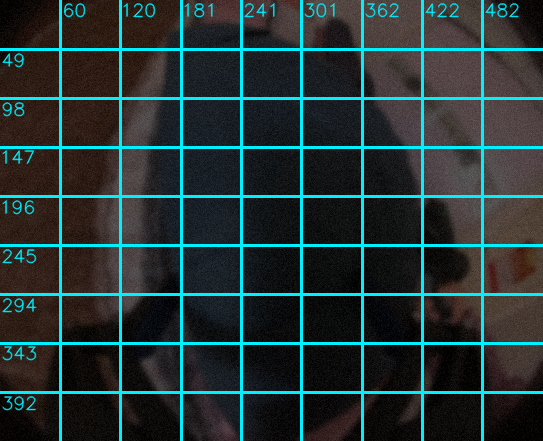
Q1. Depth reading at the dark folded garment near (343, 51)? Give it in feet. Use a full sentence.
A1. As far as I can tell, the dark folded garment near (343, 51) is 2.8 ft from the camera.

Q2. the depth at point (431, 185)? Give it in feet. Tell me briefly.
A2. The z-distance from the camera to point (431, 185) is 4.5 ft.

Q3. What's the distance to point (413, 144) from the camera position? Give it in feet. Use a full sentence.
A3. From the viewpoint of this photo, point (413, 144) is 4.9 ft away.

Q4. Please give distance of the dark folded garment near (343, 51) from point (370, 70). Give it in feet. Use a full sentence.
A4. A string stretched from the dark folded garment near (343, 51) to point (370, 70) would measure 3.9 ft.

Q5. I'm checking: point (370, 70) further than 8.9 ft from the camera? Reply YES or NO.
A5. NO

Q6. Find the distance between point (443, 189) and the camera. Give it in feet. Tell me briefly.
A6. The range from the camera to point (443, 189) is 4.2 ft.

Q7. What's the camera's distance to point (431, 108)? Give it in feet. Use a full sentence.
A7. As far as I can tell, point (431, 108) is 4.1 ft from the camera.

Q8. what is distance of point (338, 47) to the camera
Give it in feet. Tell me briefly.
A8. Measured from the camera, point (338, 47) is 2.8 ft away.

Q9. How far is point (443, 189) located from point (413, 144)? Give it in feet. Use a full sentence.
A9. Taking depth into account, point (443, 189) and point (413, 144) are 1.6 ft apart.

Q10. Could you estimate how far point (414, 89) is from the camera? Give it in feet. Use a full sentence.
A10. Seen from the camera, point (414, 89) lies at a depth of 4.4 ft.

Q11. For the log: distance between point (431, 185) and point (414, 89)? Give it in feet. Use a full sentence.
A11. The segment joining point (431, 185) and point (414, 89) has a length of 3.2 ft.

